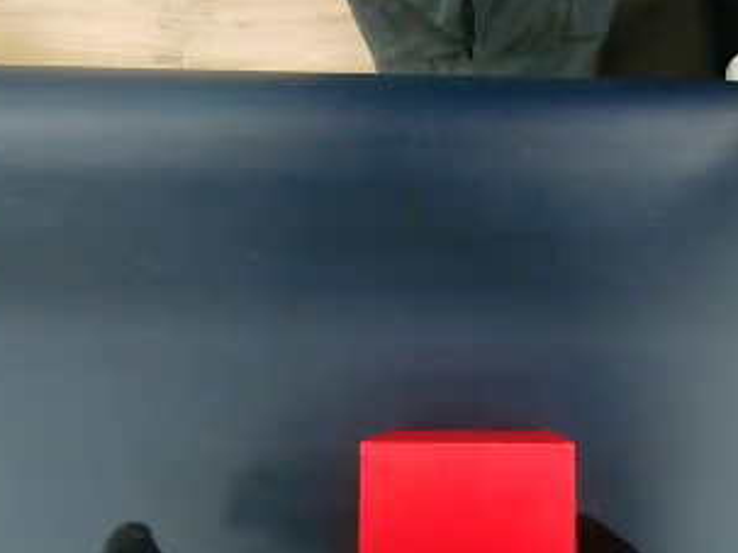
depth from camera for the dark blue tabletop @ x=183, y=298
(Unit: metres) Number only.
0.167

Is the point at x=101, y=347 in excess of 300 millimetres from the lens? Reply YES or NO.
NO.

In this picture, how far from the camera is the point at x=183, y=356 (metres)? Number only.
0.165

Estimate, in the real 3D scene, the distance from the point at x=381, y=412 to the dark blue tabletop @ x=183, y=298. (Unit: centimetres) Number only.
6.0

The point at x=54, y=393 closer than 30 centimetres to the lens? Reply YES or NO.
YES.

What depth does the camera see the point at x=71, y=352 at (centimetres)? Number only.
16.9

